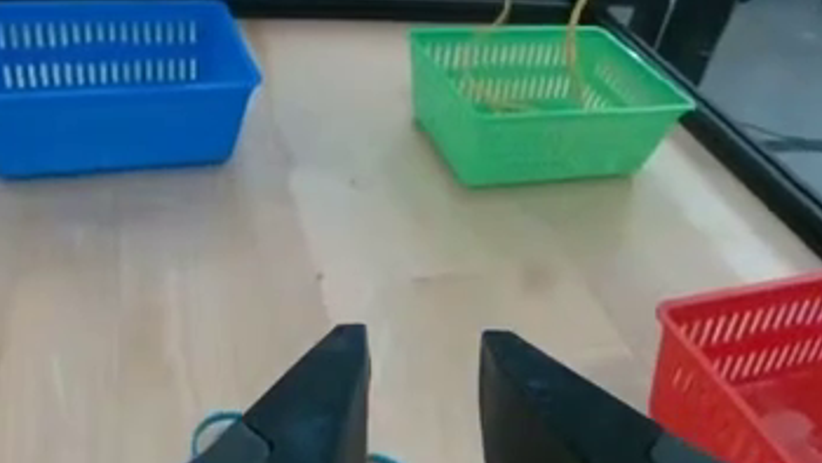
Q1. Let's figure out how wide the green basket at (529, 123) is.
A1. Around 16.8 centimeters, I'd say.

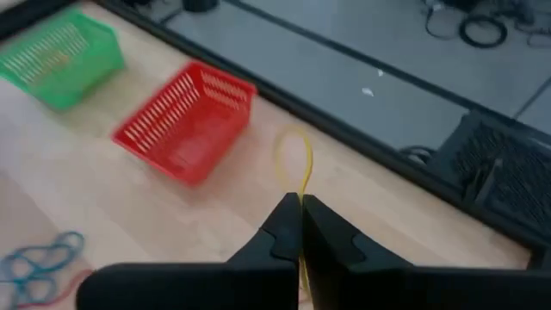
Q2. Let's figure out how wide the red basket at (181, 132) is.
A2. Around 15.3 centimeters, I'd say.

